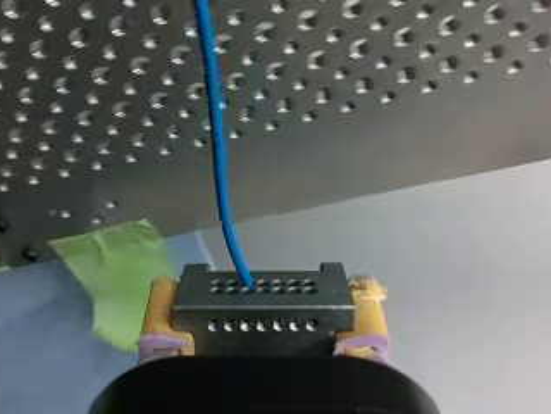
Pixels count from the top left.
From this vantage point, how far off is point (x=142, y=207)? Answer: 313 millimeters
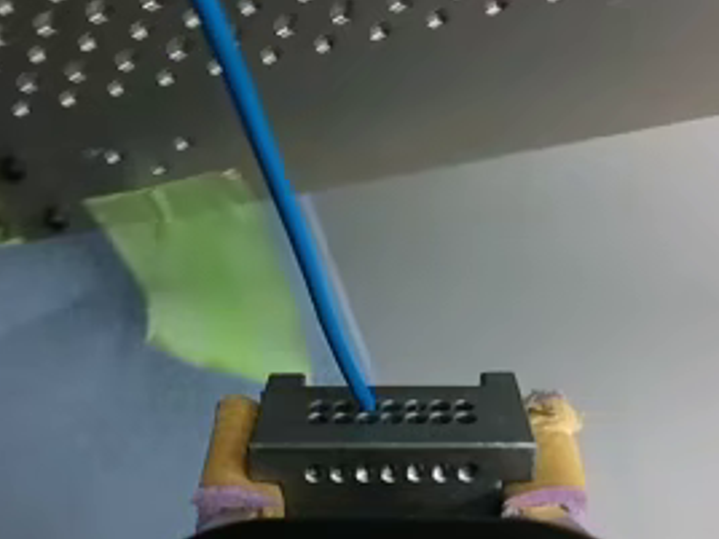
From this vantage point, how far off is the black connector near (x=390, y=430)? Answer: 116 millimeters
